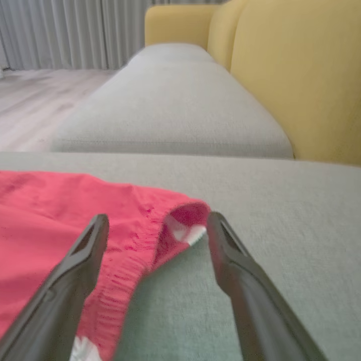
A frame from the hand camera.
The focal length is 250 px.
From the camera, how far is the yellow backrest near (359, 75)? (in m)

0.440 meters.

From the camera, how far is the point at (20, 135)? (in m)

1.371 meters.

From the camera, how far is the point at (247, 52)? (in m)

1.088 meters.

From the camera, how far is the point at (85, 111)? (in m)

0.610 meters.

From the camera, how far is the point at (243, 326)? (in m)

0.069 meters.

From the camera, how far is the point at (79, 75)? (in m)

2.937 meters.

